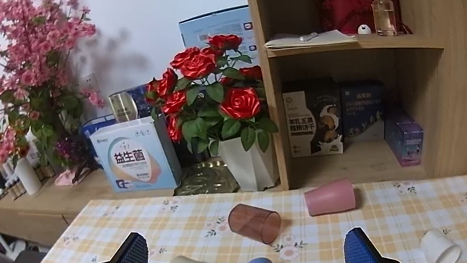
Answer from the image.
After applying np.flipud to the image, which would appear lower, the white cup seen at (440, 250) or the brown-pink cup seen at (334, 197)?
the brown-pink cup

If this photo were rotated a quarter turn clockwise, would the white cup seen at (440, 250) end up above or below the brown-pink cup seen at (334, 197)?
below

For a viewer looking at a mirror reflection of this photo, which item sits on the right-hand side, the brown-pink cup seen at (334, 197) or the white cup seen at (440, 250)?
the brown-pink cup

